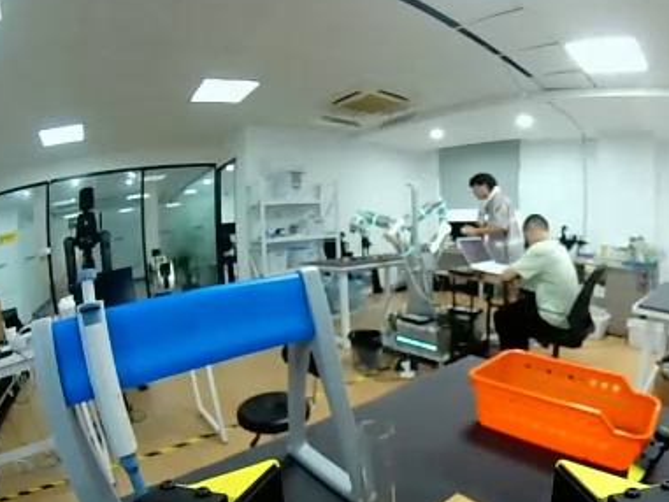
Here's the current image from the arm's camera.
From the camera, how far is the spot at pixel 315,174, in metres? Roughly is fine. about 5.36 m
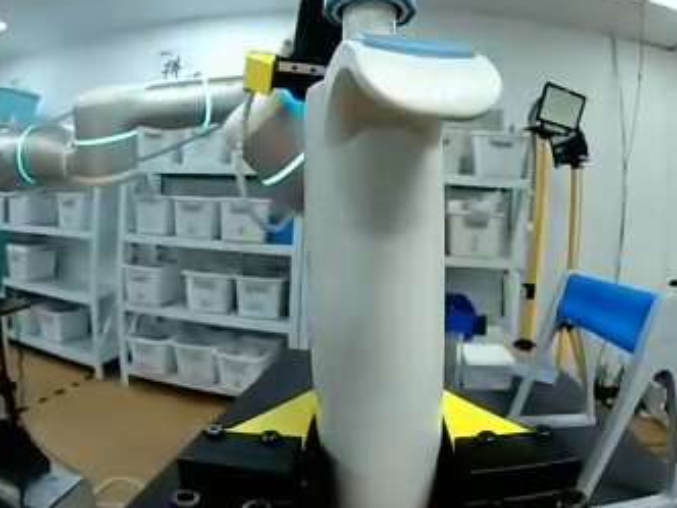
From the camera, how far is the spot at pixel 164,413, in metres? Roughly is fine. about 2.16 m
